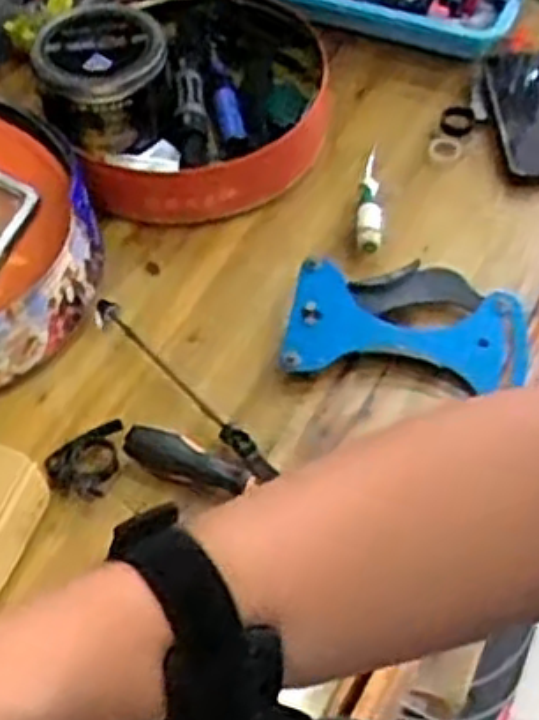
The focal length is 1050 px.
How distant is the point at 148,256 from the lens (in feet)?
3.13

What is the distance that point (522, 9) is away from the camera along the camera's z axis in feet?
3.81

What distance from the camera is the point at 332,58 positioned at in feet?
3.67

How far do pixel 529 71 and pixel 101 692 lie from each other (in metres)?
0.99

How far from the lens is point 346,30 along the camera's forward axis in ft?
3.74

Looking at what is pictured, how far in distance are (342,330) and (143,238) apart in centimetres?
21.9

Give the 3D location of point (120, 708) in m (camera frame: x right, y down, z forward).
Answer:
(-0.043, 0.100, 0.299)

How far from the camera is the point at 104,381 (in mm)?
872

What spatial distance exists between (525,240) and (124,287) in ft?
1.28

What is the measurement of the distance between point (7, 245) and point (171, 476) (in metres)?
0.24

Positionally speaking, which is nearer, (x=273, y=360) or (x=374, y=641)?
(x=374, y=641)

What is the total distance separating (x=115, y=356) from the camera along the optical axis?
2.899 feet

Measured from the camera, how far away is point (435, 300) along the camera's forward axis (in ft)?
3.00

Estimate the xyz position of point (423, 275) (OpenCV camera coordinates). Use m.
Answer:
(0.134, -0.074, 0.927)

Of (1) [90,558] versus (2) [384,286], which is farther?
(2) [384,286]

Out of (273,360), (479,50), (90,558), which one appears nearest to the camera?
(90,558)

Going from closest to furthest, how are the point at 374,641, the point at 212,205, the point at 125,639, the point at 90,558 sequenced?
1. the point at 125,639
2. the point at 374,641
3. the point at 90,558
4. the point at 212,205

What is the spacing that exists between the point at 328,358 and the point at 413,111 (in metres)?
0.37

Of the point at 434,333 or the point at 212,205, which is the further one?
the point at 212,205

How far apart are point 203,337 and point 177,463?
134 millimetres

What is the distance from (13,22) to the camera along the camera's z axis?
1099 millimetres

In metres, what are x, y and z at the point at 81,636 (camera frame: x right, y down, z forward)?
(-0.052, 0.077, 0.289)

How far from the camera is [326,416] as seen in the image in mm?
844
